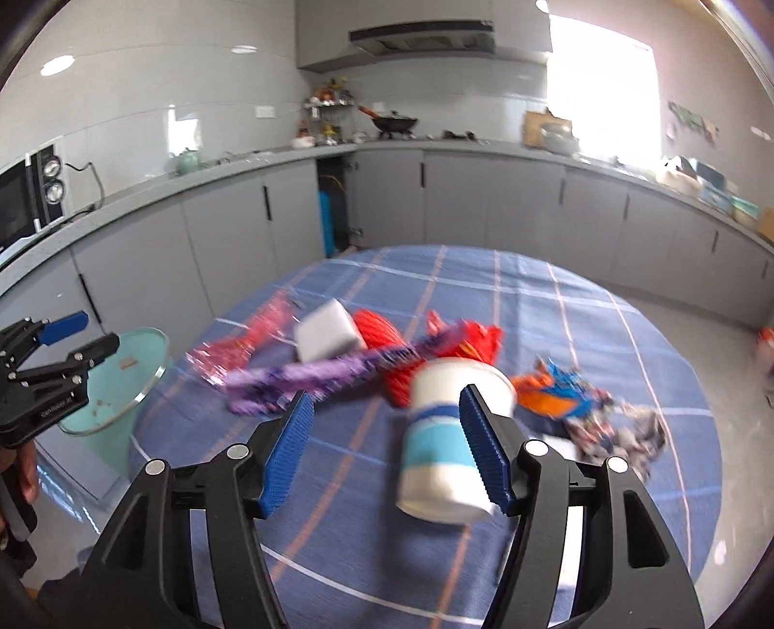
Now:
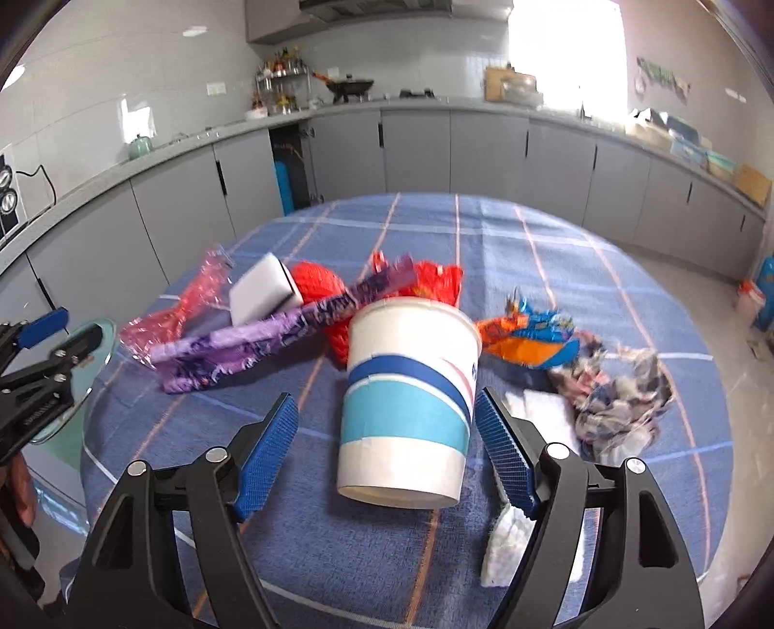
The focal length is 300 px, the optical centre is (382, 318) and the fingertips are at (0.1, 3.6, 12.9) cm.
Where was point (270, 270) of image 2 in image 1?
[338, 316]
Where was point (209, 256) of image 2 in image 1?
[278, 294]
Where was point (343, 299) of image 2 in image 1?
[405, 351]
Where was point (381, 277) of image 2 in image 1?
[438, 336]
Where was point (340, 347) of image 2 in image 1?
[398, 390]
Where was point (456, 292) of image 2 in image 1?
[495, 349]
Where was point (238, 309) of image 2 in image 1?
[307, 348]
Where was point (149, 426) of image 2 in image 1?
[213, 440]
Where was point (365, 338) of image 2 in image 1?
[427, 389]
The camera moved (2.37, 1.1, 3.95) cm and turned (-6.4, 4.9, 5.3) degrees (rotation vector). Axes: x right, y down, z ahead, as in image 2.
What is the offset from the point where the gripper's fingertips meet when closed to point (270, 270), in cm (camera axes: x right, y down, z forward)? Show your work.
Match in image 1: (338, 316)
Lens distortion: too large to triangulate
Depth ~ 22.0 cm
Right of the camera ~ -8.7 cm
Down from the camera ~ -3.7 cm
Offset = (right, down, depth) - fingertips = (-8.7, -3.7, 22.0) - (0.1, 3.6, 12.9) = (-8.8, -7.3, 9.1) cm
Is that point where the fingertips would close? no
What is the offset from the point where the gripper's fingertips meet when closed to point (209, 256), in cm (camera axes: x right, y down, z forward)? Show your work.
Match in image 1: (278, 294)
Lens distortion: too large to triangulate
Depth ~ 23.1 cm
Right of the camera ~ -15.5 cm
Down from the camera ~ -5.5 cm
Offset = (right, down, depth) - fingertips = (-15.5, -5.5, 23.1) - (0.1, 3.6, 12.9) = (-15.6, -9.1, 10.2) cm
Is that point where the fingertips would close? no
